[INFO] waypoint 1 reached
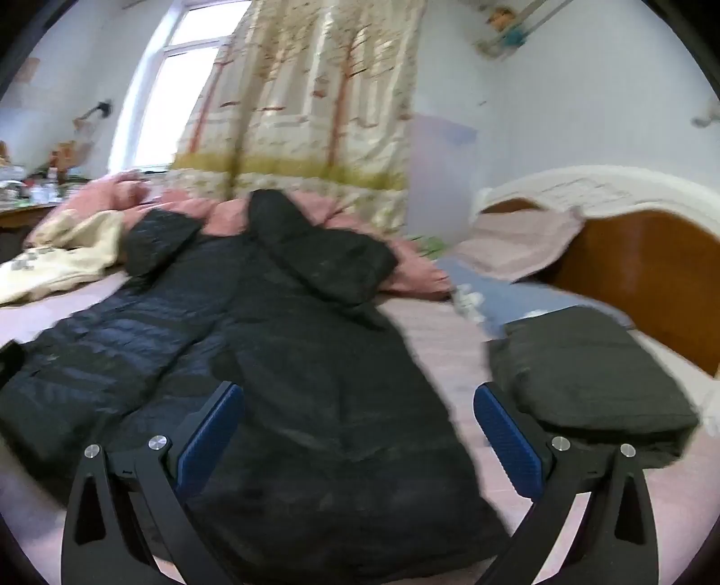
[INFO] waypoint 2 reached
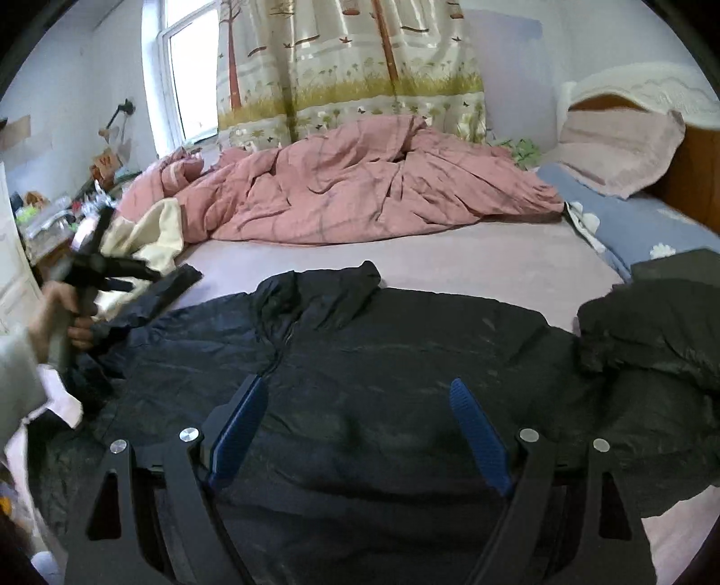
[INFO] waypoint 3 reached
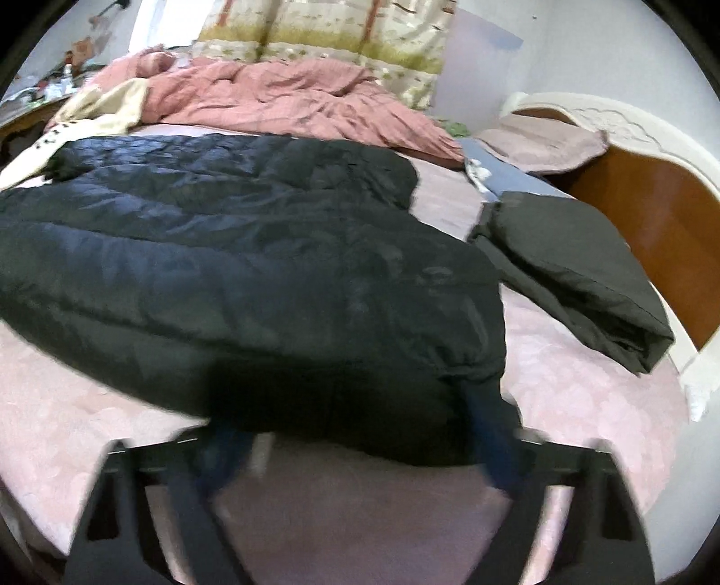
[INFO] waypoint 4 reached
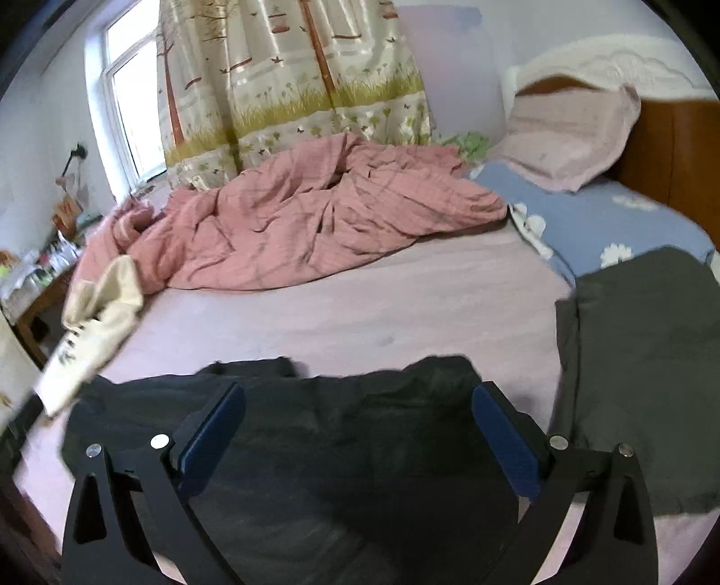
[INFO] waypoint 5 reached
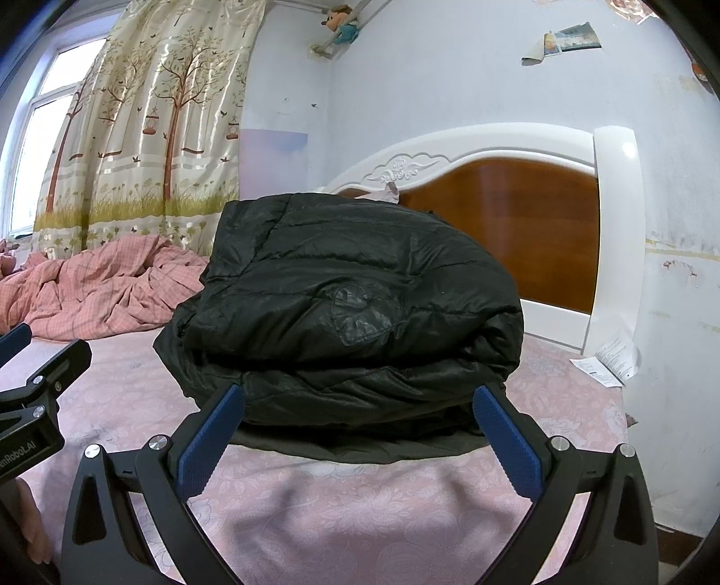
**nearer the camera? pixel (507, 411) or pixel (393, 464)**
Pixel (507, 411) is nearer.

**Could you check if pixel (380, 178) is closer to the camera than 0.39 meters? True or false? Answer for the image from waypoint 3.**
true

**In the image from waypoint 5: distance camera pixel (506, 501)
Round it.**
That's 0.13 meters.

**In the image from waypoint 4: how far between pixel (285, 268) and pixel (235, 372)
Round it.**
About 0.22 meters apart.

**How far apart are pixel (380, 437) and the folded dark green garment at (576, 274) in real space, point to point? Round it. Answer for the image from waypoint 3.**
approx 0.24 meters

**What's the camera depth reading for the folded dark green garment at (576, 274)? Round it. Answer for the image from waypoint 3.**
Maybe 0.20 meters.

